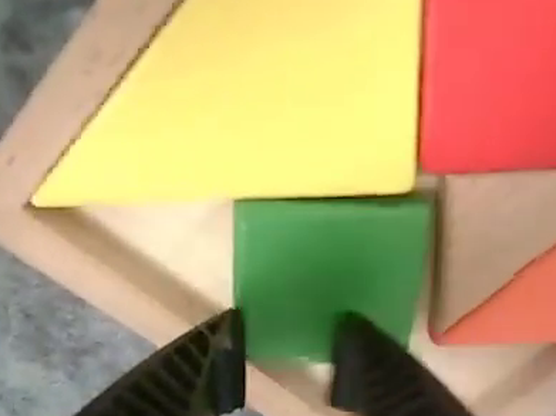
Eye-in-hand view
lens-to-yellow triangle @ (286, 75) distance:
10.7 centimetres
farther from viewpoint the spot at pixel (73, 367) vs the spot at pixel (199, 16):
the spot at pixel (73, 367)
depth of the spot at pixel (551, 307):
12.5 centimetres
depth difference (the spot at pixel (199, 283) farther than the spot at pixel (536, 64)):
2.6 centimetres
